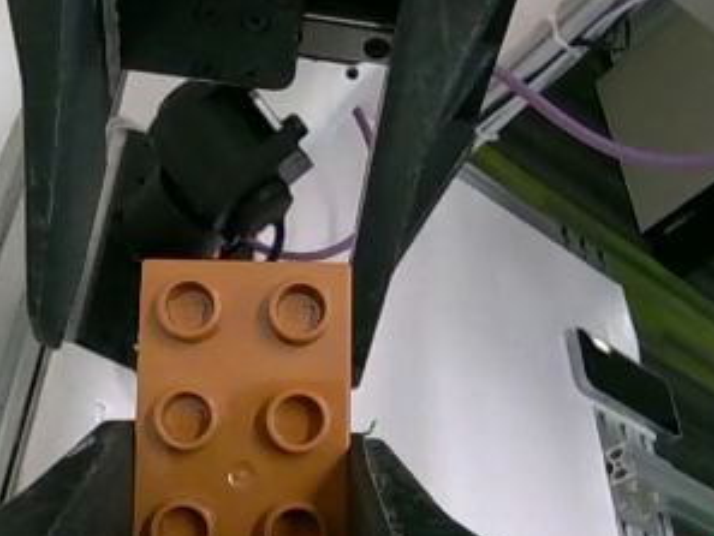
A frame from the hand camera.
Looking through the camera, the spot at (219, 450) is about 13.5 cm away.
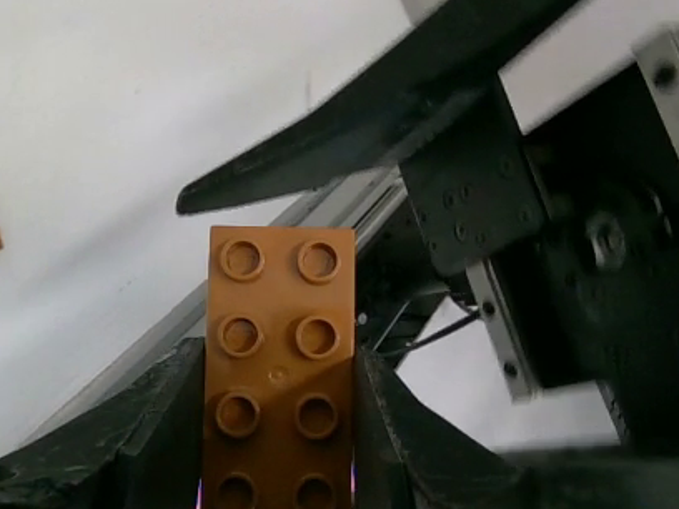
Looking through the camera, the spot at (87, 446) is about 8.2 cm away.
